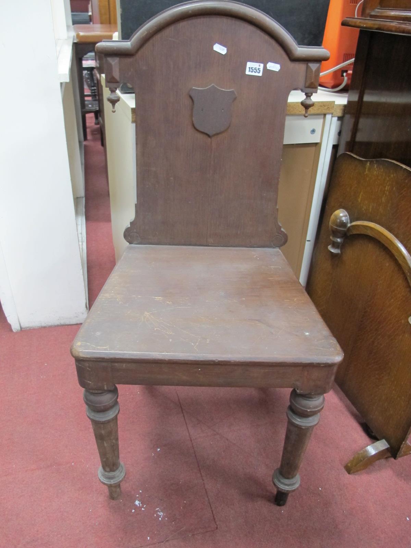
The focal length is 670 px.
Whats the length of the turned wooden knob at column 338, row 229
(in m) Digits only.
0.09
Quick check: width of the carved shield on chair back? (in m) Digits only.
0.10
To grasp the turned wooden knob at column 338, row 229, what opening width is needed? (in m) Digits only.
0.03
